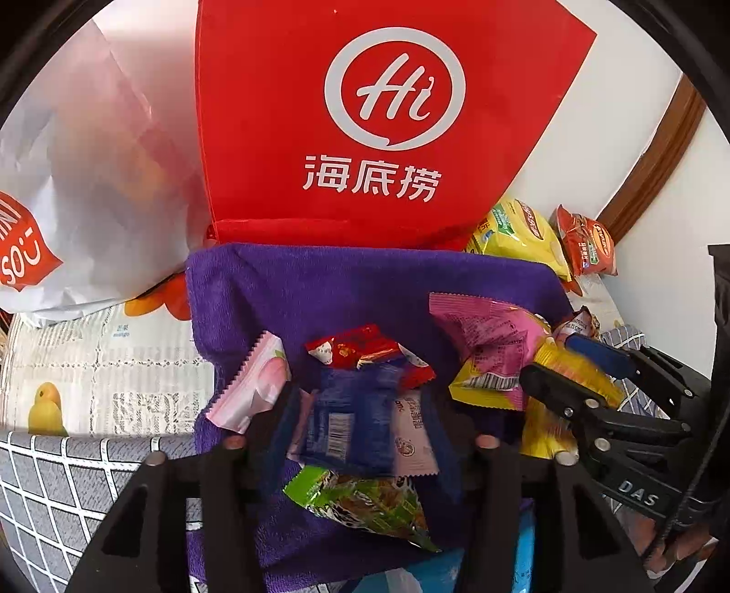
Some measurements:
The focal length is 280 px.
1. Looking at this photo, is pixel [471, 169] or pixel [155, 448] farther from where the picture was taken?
pixel [471, 169]
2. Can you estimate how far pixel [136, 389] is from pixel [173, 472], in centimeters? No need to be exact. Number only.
13
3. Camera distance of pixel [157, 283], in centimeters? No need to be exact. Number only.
19
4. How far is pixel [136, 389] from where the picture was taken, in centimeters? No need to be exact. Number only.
15
